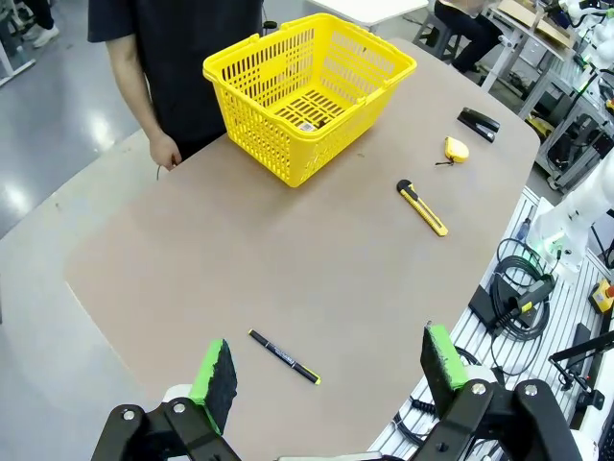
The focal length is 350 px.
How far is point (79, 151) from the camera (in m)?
1.730
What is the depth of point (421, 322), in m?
0.570
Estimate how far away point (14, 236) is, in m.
1.392
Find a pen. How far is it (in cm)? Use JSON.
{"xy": [284, 357], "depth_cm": 50.7}
